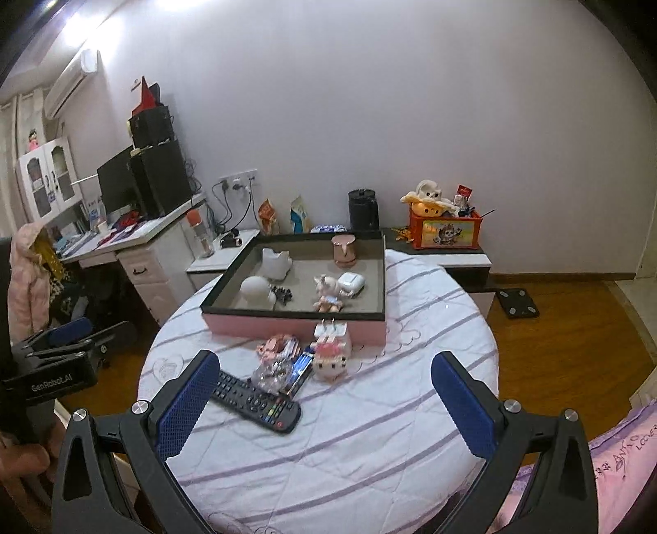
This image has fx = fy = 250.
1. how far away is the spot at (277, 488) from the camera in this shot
19.0 centimetres
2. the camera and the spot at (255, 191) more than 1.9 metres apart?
no
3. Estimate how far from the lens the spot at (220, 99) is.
98.5 centimetres
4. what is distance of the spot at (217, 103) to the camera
99.6 centimetres
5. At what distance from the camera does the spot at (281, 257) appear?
45.7 centimetres
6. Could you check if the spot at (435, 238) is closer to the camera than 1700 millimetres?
yes
